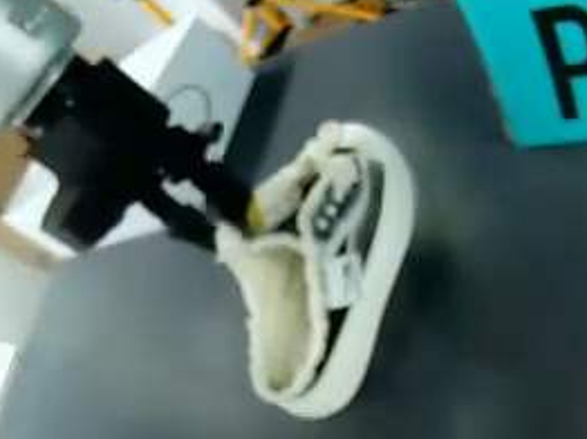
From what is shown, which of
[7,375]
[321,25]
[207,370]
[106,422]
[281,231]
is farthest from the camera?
[321,25]

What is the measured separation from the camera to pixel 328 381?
1.028 feet

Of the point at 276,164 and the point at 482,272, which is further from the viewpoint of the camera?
the point at 276,164

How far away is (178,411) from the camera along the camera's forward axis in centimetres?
41.6

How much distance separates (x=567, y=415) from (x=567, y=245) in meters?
0.12

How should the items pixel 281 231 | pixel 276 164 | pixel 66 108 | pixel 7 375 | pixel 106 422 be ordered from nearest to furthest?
pixel 66 108
pixel 281 231
pixel 106 422
pixel 276 164
pixel 7 375

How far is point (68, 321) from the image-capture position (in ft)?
2.15

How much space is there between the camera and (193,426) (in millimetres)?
393

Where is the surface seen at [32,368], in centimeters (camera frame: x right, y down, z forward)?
(-41.8, 22.4, 65.0)

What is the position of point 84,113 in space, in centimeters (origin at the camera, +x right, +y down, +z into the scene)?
(-12.0, -6.8, 25.8)

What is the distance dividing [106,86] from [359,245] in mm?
204

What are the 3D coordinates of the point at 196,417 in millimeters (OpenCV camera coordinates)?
(-88, 179, 398)

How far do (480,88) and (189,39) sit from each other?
39.7 cm

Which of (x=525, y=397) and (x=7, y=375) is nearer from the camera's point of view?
(x=525, y=397)

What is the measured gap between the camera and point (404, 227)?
37.5 centimetres

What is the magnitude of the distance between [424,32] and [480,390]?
0.44m

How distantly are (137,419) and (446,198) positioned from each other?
0.37 metres

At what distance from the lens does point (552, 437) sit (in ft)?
0.76

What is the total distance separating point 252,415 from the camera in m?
0.37

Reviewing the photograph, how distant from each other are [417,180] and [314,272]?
0.16 metres

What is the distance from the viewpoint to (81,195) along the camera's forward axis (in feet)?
0.84

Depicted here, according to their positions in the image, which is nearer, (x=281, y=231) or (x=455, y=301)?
(x=455, y=301)

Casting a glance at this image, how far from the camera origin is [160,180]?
316 millimetres
